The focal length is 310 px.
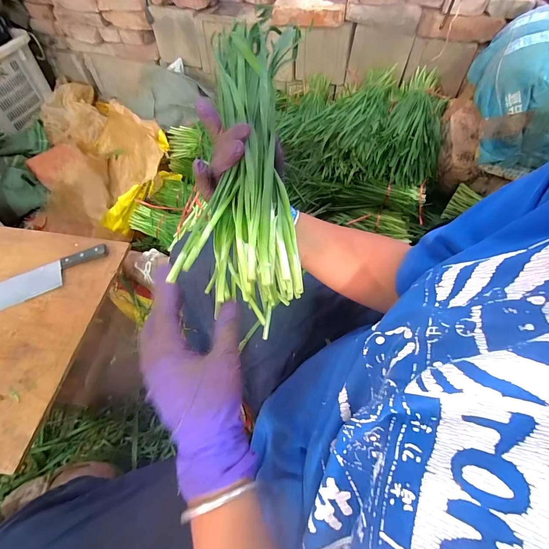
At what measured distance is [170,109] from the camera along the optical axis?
1.157m

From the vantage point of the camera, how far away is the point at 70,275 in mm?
677

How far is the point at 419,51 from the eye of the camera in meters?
0.991

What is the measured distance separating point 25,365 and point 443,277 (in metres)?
0.710

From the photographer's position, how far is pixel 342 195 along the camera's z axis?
2.976ft

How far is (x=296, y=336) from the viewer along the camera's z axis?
42.5 centimetres

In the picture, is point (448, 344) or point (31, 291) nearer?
point (448, 344)

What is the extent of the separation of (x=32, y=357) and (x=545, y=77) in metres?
1.187

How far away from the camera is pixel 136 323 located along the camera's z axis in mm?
887

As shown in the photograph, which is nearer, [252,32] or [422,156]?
[252,32]

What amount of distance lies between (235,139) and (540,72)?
75.2 cm

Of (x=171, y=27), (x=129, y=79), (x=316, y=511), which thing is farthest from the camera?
(x=129, y=79)

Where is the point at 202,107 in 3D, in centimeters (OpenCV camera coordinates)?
(-7.8, -18.3, 32.5)

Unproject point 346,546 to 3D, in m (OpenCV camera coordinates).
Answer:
(0.052, 0.197, 0.239)

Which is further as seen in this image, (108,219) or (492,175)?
(108,219)

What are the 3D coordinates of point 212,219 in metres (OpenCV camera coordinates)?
(-0.060, -0.054, 0.293)

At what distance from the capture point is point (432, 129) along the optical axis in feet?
3.273

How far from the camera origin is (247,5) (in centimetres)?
113.6

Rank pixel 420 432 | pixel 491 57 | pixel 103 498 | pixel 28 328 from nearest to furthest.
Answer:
1. pixel 420 432
2. pixel 103 498
3. pixel 28 328
4. pixel 491 57

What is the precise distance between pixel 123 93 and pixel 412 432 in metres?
1.878

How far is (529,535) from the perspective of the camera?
134 millimetres

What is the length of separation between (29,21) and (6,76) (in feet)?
1.262

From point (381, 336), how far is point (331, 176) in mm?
738
